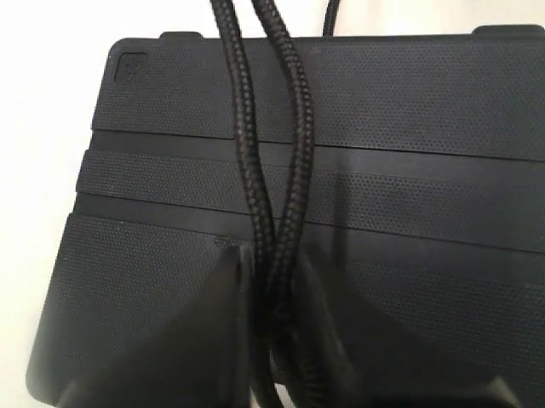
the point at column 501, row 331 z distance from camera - 16.2 cm
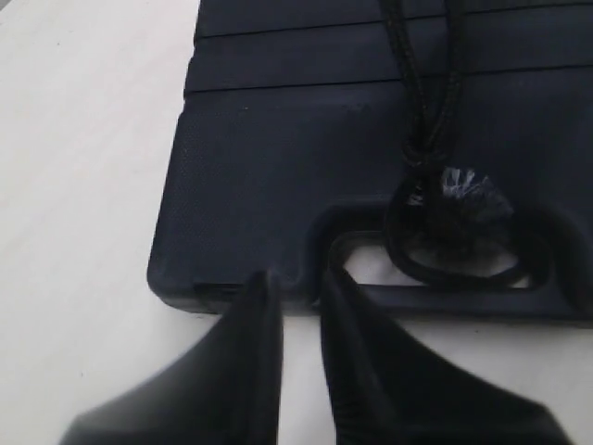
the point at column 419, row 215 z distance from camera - 19.5 cm
